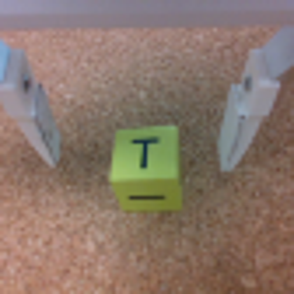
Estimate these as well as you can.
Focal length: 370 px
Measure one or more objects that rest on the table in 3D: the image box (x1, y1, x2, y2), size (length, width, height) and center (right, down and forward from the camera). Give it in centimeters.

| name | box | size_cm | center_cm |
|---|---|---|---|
| yellow cube | [108, 126, 182, 210] | [4.4, 3.3, 3.5] | [-0.3, 1.4, 20.5] |

